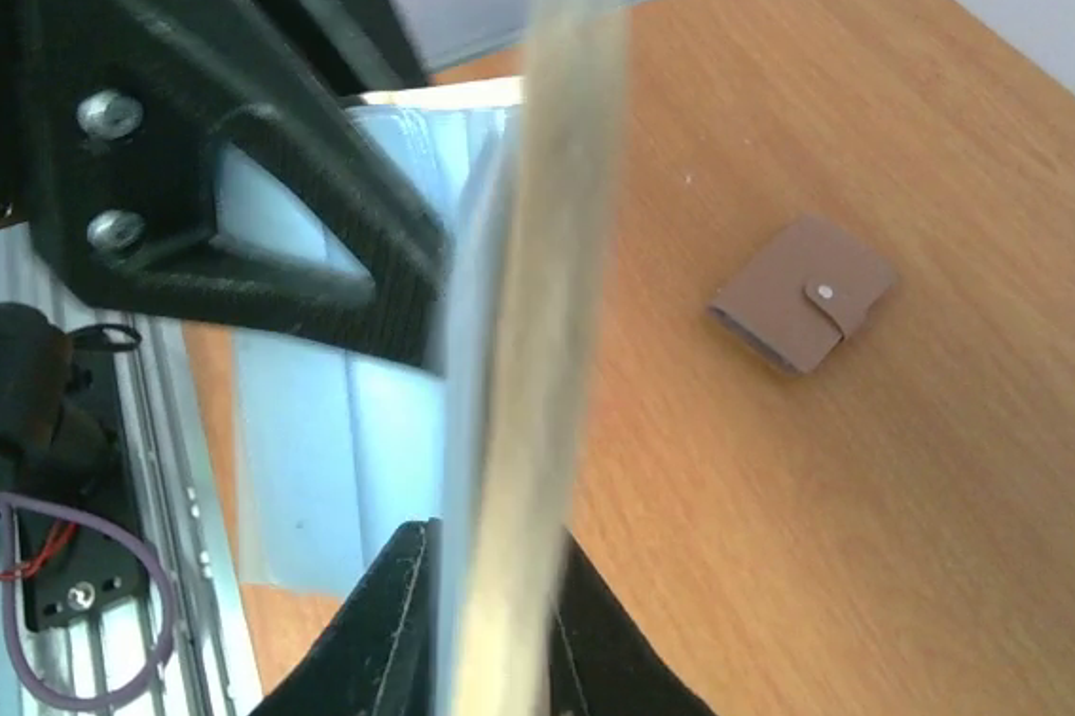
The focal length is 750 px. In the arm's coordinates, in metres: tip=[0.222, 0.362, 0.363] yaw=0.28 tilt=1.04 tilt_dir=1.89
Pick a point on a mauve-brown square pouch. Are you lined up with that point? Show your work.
Mauve-brown square pouch: pixel (804, 290)
Going straight down, the gripper lands at: (481, 559)
Error right in the picture ≈ 0.185 m
Error up in the picture ≈ 0.246 m
Picture right, in the arm's axes = (cos(yaw), sin(yaw)) = (cos(0.28), sin(0.28)) = (0.961, 0.276)
Picture up, in the arm's axes = (-sin(yaw), cos(yaw)) = (-0.276, 0.961)
Move = error right * picture right + error up * picture up = 0.185 * (0.961, 0.276) + 0.246 * (-0.276, 0.961) = (0.110, 0.287) m
Goal = tip + move = (0.222, 0.362) + (0.110, 0.287) = (0.332, 0.649) m
Length of the move = sqrt(0.110^2 + 0.287^2) = 0.307 m
Lined up (within 0.02 m)? 0.307 >= 0.02, so no
